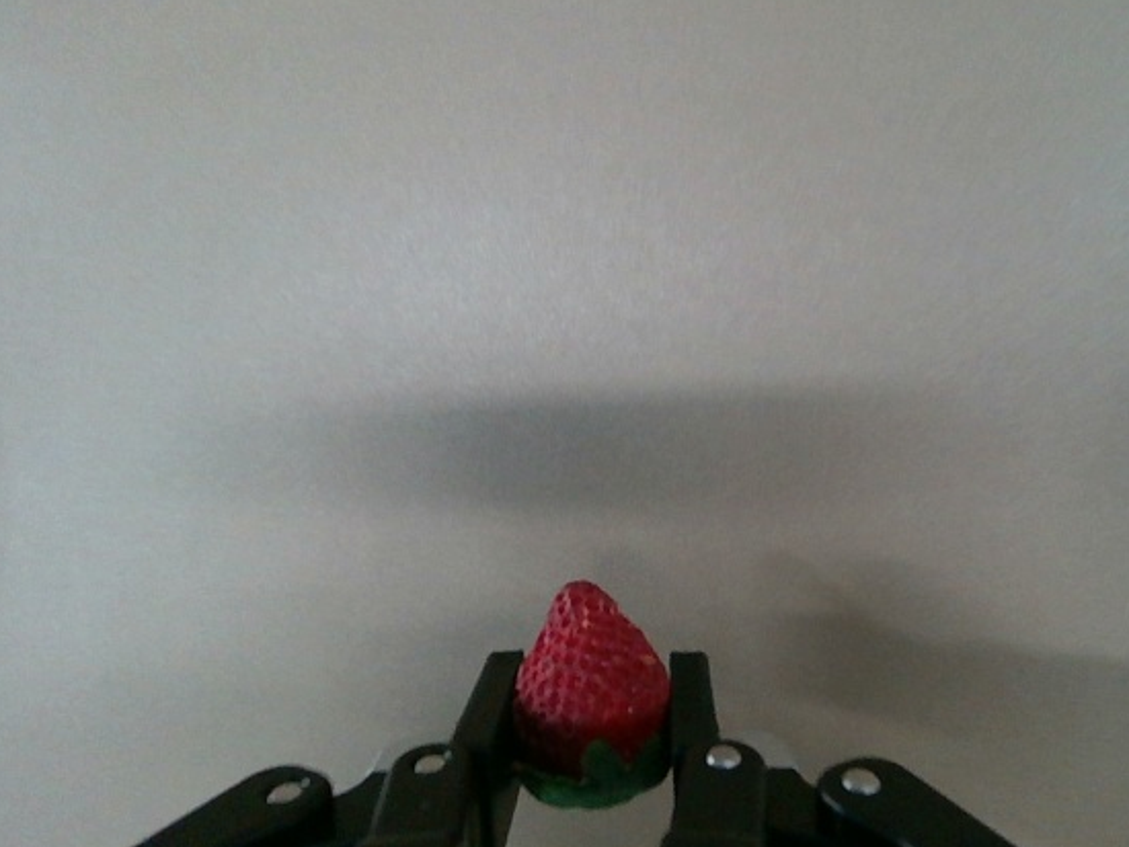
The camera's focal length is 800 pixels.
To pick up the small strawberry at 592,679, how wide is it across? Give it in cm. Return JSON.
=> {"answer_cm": 2.7}
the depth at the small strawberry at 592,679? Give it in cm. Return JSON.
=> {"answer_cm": 13.6}
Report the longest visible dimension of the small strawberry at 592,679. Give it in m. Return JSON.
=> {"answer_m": 0.039}
